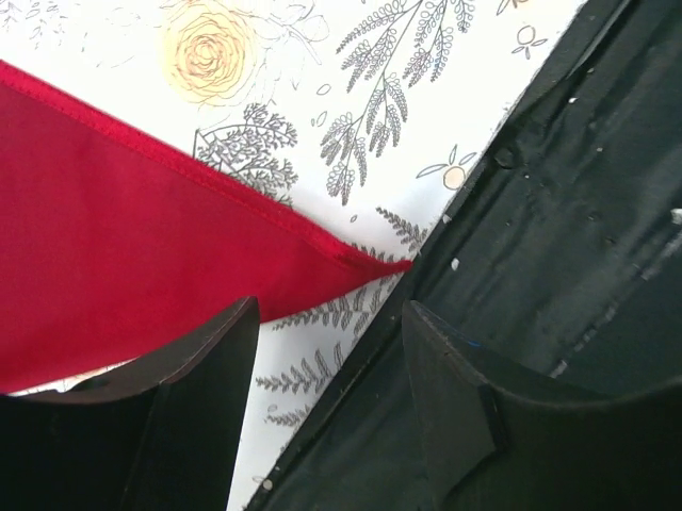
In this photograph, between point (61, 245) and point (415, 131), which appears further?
point (61, 245)

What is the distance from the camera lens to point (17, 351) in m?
0.202

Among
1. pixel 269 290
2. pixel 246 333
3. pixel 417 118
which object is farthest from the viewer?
pixel 269 290

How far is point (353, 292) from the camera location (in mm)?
173

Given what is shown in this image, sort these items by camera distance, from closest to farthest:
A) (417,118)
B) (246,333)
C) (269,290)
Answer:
(246,333)
(417,118)
(269,290)

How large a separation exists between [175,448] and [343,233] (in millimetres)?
108

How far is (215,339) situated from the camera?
0.337 ft

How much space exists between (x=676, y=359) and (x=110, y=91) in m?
0.248

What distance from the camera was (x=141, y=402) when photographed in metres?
0.062

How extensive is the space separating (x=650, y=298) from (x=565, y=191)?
5.5cm

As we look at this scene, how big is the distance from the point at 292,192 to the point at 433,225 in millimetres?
56

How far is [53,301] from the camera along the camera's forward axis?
0.628 ft

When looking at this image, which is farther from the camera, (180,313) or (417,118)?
(180,313)

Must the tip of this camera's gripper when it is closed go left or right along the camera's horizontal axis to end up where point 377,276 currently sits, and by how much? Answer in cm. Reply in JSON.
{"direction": "right", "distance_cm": 2.0}

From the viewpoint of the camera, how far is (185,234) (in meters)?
0.173

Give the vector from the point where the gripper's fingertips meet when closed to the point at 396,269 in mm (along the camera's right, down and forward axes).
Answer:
(27, -14, 18)

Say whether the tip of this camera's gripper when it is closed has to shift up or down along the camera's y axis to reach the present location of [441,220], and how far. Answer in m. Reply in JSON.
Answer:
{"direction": "up", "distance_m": 0.033}

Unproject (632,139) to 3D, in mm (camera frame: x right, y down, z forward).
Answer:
(107, -42, 147)

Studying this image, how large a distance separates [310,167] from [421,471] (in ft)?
0.486

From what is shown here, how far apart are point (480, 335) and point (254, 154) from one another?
0.385 ft

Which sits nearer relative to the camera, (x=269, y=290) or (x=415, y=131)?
(x=415, y=131)

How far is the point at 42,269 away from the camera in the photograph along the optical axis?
0.188m

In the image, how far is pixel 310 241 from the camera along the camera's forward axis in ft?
0.544

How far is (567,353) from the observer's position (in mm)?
170

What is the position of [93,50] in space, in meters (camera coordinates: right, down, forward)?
(-0.092, -0.081, 0.159)

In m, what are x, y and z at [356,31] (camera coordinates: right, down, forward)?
(0.008, -0.080, 0.146)

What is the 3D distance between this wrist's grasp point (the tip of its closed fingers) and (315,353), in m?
0.042
